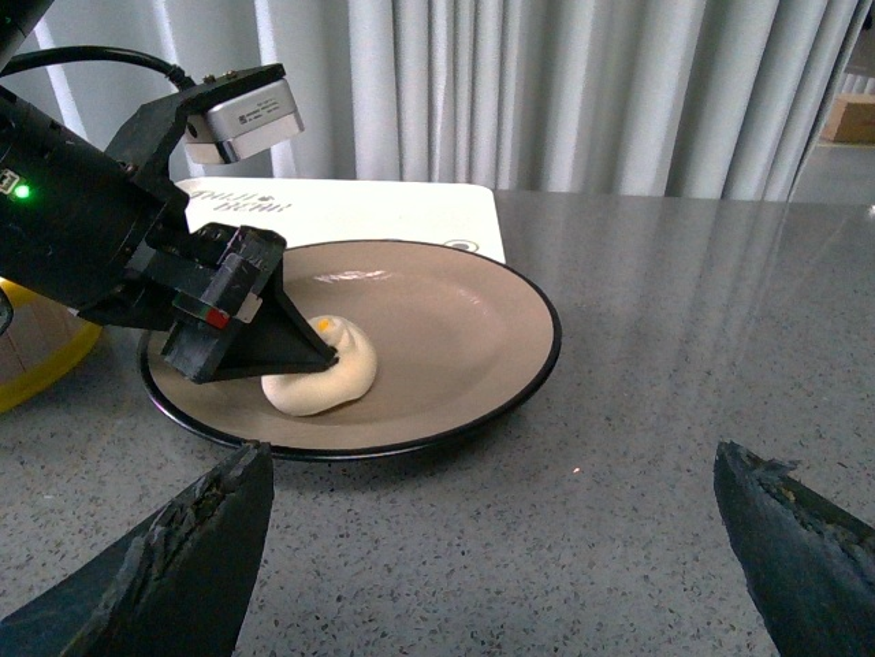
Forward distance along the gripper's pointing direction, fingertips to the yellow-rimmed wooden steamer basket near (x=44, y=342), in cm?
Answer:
20.0 cm
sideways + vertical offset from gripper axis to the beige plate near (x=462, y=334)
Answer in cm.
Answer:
right: 0.7 cm and down: 10.1 cm
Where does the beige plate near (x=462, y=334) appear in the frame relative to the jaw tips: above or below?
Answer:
above
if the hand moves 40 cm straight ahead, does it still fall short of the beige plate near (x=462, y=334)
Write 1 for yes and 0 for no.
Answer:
0
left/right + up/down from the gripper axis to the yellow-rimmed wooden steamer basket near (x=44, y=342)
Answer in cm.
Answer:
left: 24.4 cm and down: 9.6 cm
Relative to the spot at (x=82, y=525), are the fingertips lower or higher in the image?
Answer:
higher
